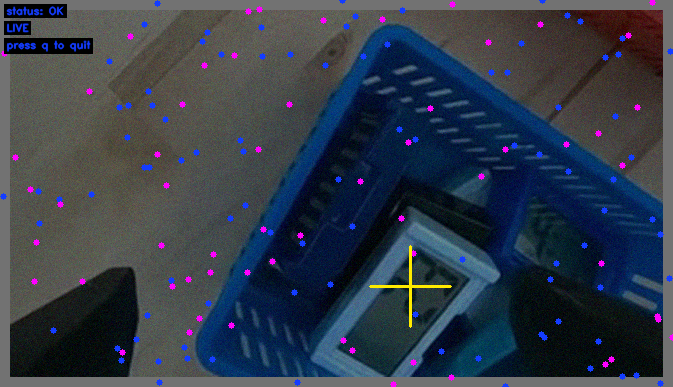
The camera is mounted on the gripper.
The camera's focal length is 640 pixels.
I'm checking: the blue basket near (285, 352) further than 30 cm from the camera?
nope
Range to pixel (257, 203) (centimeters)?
about 23.8 cm
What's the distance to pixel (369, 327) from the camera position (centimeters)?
about 22.2 cm
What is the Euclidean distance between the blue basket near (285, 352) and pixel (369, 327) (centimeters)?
about 3.0 cm
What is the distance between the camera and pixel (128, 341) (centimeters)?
about 9.8 cm
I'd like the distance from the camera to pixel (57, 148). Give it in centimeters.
about 21.2 cm
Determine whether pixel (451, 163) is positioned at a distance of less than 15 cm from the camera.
nope
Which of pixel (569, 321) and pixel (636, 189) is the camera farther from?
pixel (636, 189)
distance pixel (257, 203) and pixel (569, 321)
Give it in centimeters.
about 15.8 cm
